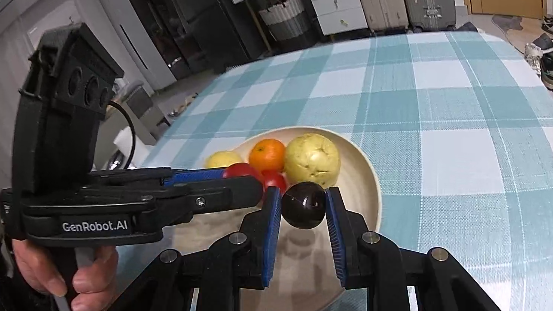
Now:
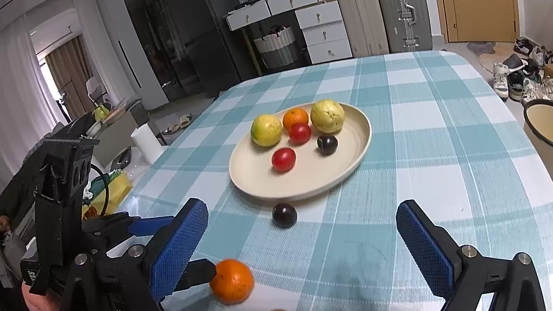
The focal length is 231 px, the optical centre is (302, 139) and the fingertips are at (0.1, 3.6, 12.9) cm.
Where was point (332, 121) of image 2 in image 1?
[316, 180]
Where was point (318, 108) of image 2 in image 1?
[293, 157]
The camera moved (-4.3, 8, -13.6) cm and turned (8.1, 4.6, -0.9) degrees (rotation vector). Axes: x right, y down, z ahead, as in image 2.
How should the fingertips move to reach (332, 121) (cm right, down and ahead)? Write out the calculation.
Match in image 1: (316, 180)
Lens distortion: small
Corrected for the turn = (316, 180) rotated by (-8.1, -4.6, 0.9) degrees = (297, 215)
Parallax in y = 215 - 121 = 94 px
Pixels from centre = 215 - 139 = 76 px
Depth = (focal length × move down - pixels from centre × move ahead) / parallax = (231 × 8 - 76 × (-13.6)) / 94 = (1848 - (-1033.6)) / 94 = 2881.6 / 94 = 30.7 cm
Right of the camera ≈ 4.1 cm
Down from the camera ≈ -2.3 cm
From the fingertips = (right, down, depth) - fingertips = (4.1, -2.3, 30.7) - (0.1, 3.6, 12.9) = (4.0, -5.9, 17.8) cm
Between the fingers? no
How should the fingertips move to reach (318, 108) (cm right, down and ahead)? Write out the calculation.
Match in image 1: (293, 157)
Lens distortion: small
Corrected for the turn = (293, 157) rotated by (-8.1, -4.6, 0.9) degrees = (273, 190)
Parallax in y = 190 - 108 = 82 px
Pixels from centre = 190 - 139 = 51 px
Depth = (focal length × move down - pixels from centre × move ahead) / parallax = (231 × 8 - 51 × (-13.6)) / 82 = (1848 - (-693.6)) / 82 = 2541.6 / 82 = 31.0 cm
Right of the camera ≈ 2.3 cm
Down from the camera ≈ -4.1 cm
From the fingertips = (right, down, depth) - fingertips = (2.3, -4.1, 31.0) - (0.1, 3.6, 12.9) = (2.2, -7.7, 18.1) cm
Between the fingers? no
